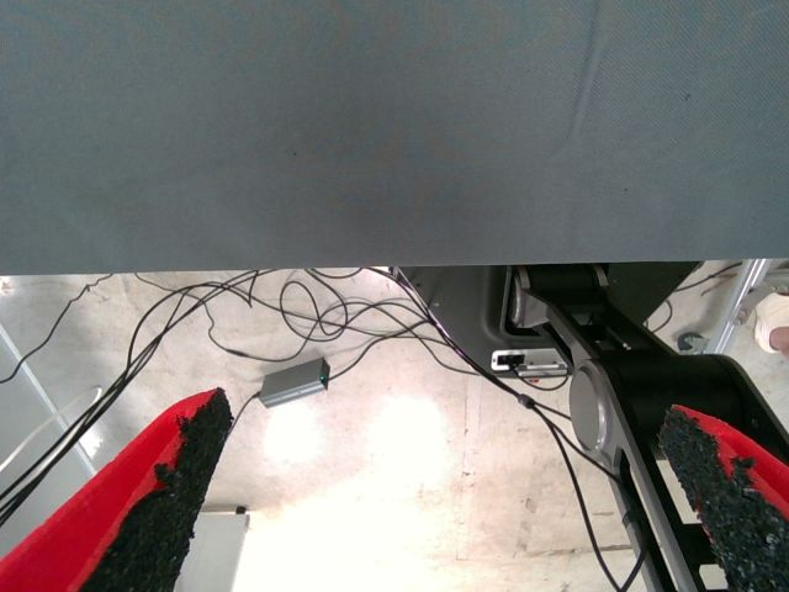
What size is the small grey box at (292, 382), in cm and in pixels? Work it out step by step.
Physical size ≈ 22.0 cm
Endpoints: (260, 393), (330, 371)
Size in the image = √((330 − 260)² + (393 − 371)²) = 73 px
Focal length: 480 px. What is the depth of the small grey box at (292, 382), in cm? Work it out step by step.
Depth = focal length × physical size / size in the image = 480 × 22.0 / 73 = 144.7 cm
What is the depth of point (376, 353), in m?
1.456
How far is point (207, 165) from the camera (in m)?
0.216
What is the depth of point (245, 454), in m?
1.736
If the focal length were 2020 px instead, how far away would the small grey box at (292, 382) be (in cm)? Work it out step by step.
Depth = focal length × physical size / size in the image = 2020 × 22.0 / 73 = 608.8 cm
